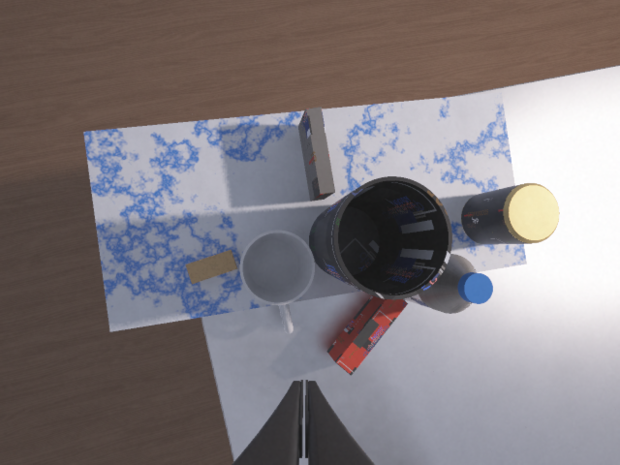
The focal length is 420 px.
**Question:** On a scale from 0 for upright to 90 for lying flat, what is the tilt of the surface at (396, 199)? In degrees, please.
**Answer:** Around 1°

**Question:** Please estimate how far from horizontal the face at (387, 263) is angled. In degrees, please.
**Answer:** Around 88°

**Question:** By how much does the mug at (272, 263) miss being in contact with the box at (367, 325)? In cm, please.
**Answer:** Around 6.4 cm

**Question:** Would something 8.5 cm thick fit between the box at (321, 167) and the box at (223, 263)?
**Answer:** Yes

